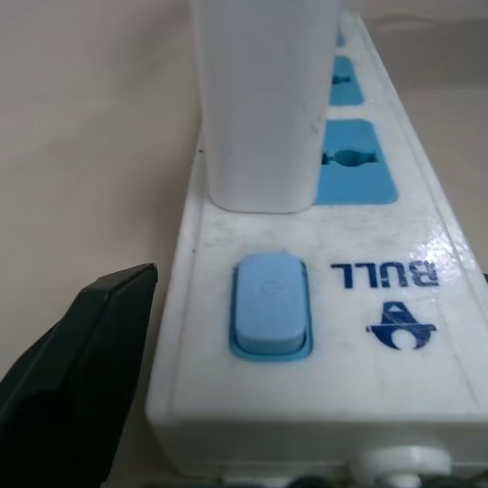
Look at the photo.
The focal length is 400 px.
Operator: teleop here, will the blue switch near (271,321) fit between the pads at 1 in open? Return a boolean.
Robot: True
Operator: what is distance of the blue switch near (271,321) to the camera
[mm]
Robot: 64 mm
